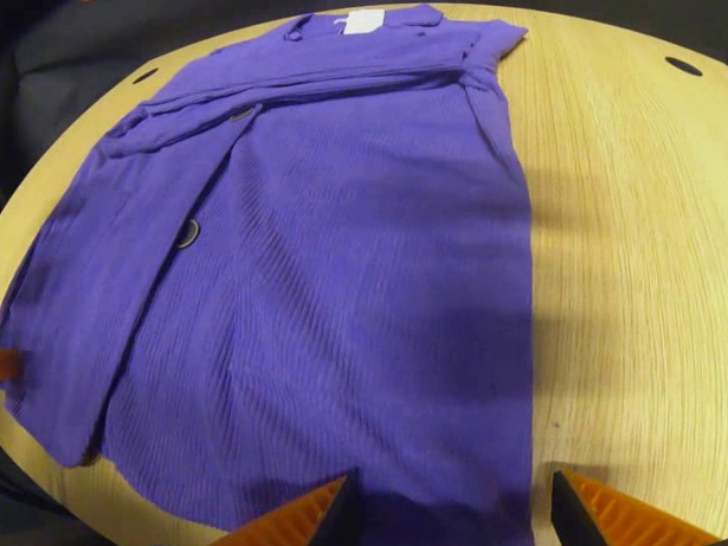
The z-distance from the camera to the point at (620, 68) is 274 mm.
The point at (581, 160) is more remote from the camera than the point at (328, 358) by 55 mm.
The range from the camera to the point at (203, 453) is 134 mm.
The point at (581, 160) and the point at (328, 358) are 195 mm apart.
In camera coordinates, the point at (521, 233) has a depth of 166 mm.
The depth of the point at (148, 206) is 212 mm.
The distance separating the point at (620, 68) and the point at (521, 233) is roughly 310 mm.
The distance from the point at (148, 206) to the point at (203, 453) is 168 mm.
